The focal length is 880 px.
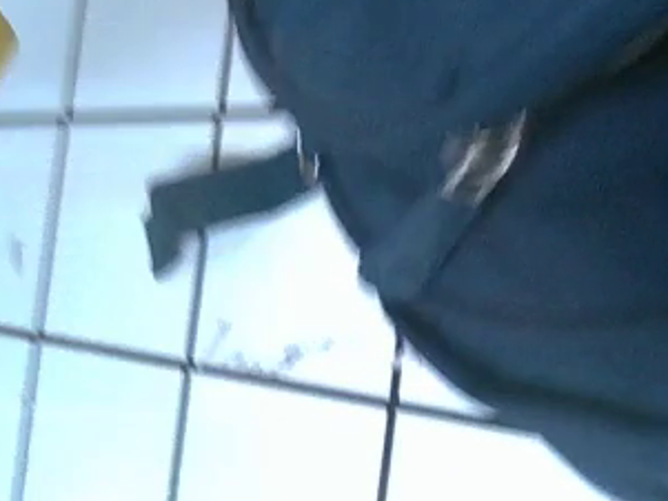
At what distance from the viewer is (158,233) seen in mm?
375

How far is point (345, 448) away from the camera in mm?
301

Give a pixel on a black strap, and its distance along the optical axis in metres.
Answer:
(218, 202), 0.354 metres

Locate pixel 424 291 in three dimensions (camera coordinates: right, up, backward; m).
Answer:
(0.017, -0.008, -0.165)

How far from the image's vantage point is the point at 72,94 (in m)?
0.425

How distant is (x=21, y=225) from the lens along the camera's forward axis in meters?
0.439

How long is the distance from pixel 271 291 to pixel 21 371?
0.157 meters

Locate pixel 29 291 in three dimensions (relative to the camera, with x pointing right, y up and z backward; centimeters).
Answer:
(-13.8, -1.9, -42.8)

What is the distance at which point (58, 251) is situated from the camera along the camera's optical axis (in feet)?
1.371

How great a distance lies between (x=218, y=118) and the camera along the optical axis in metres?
0.362

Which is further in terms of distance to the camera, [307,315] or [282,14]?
[307,315]

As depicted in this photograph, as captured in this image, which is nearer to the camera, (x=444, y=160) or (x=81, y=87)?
(x=444, y=160)

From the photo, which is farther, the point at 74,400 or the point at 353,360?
the point at 74,400

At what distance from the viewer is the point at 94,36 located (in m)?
0.420

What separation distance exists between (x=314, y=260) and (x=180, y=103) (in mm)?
101

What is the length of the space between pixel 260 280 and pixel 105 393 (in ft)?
0.321

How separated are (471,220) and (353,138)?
0.025 meters

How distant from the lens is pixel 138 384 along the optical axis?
37.3cm
